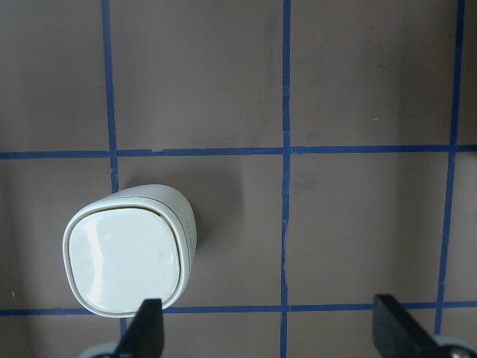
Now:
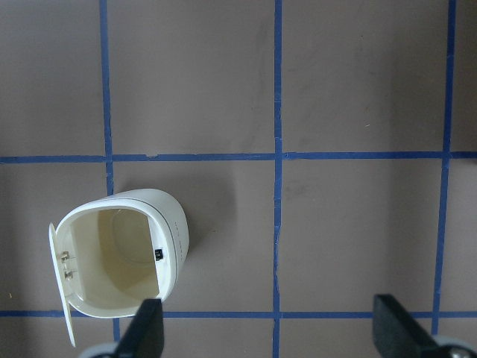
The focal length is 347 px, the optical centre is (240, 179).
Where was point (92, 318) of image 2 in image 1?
[100, 317]
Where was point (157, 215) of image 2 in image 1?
[169, 213]
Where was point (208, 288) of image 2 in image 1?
[215, 283]
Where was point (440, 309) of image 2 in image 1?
[445, 300]
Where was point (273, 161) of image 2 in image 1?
[281, 155]
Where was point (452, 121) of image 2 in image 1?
[459, 114]
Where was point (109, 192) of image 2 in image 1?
[114, 188]
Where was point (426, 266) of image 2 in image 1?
[432, 258]
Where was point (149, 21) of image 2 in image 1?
[154, 11]
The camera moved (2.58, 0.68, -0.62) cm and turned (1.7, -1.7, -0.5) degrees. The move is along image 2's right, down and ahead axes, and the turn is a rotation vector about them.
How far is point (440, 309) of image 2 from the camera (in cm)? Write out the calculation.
In image 1: (445, 300)
Lens distortion: small
With the camera's turn undone = (445, 300) rotated by (-1.7, 1.7, 0.5) degrees = (460, 316)
Disparity in x = 460 - 440 = 20 px
Pixels from centre = 460 - 240 = 220 px
Depth = (focal length * move right - pixels from centre * move ahead) / disparity = (347 * 2.58 - 220 * (-0.62)) / 20 = (895.26 - (-136.4)) / 20 = 1031.66 / 20 = 51.6 cm
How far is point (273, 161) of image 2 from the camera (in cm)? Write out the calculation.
In image 1: (281, 155)
Lens distortion: small
With the camera's turn undone = (281, 155) rotated by (-1.7, 1.7, 0.5) degrees = (292, 166)
Disparity in x = 292 - 273 = 19 px
Pixels from centre = 292 - 240 = 52 px
Depth = (focal length * move right - pixels from centre * move ahead) / disparity = (347 * 2.58 - 52 * (-0.62)) / 19 = (895.26 - (-32.24)) / 19 = 927.5 / 19 = 48.8 cm
